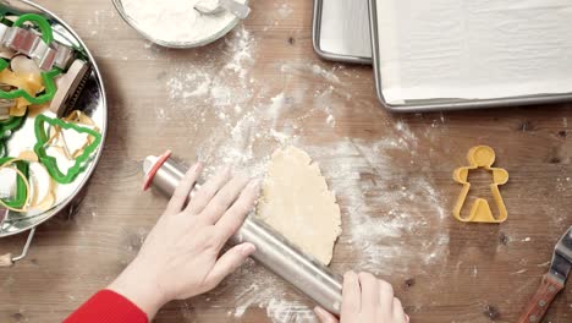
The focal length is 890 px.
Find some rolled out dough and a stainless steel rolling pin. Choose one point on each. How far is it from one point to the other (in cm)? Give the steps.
Rolled out dough: pixel (301, 203), depth ≈ 116.6 cm
Stainless steel rolling pin: pixel (263, 240), depth ≈ 111.6 cm
Offset across the image ≈ 6.5 cm
Depth offset = 116.6 - 111.6 = 5.0 cm
Distance = sqrt(offset across the image^2 + depth offset^2) = sqrt(6.5^2 + 5.0^2) = 8.2 cm
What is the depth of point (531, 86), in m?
1.156
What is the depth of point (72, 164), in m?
1.171
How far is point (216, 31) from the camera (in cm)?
115.7
